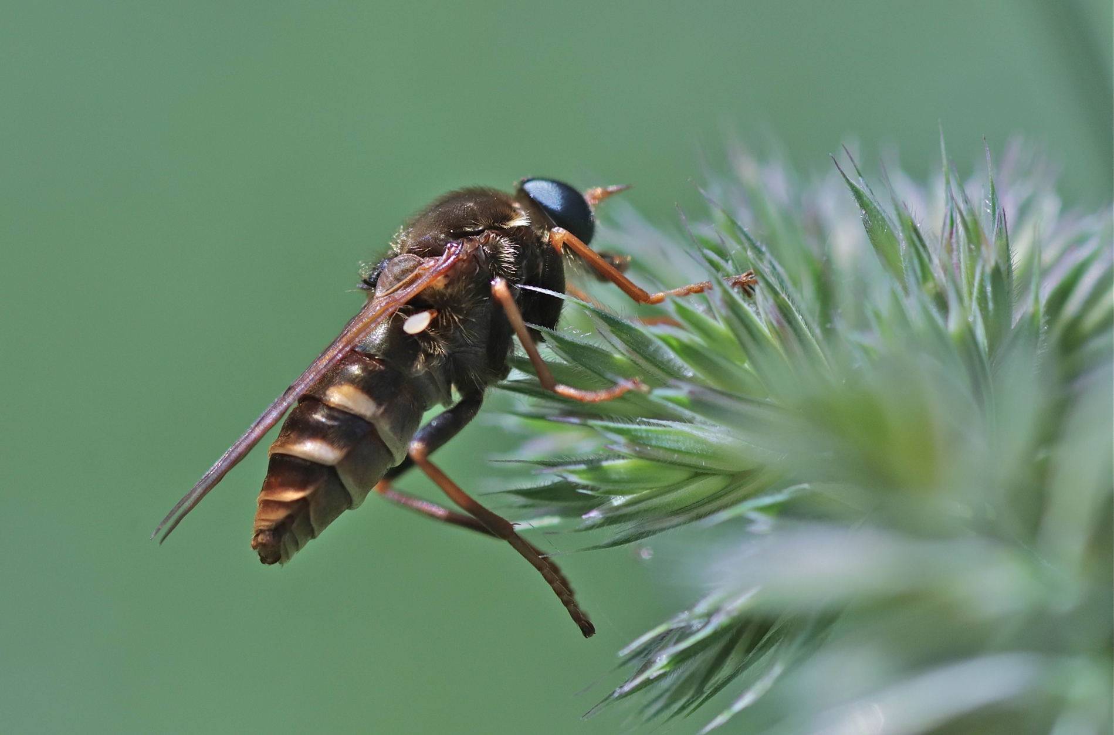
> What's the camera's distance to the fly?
2.8 centimetres
